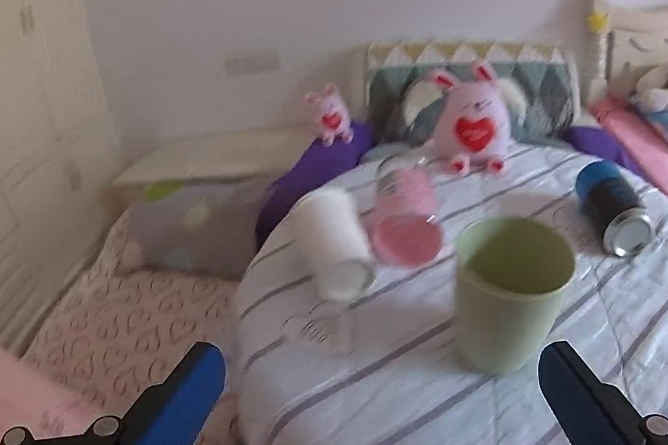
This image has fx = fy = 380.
(1) Suppose the pink bunny toy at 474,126 stays put and the white paper cup at 334,243 gets nudged toward it. Seen from the camera, does the white paper cup at 334,243 slide right or left?
Solution: Right
(2) To bring the white paper cup at 334,243 toward the pink bunny toy, should the gripper drag it leftward in the image?
Solution: No
(3) Which side of the pale green cup at 515,267 do I nudge, right or left, so it ends up farther from the middle of the image?
Solution: Left
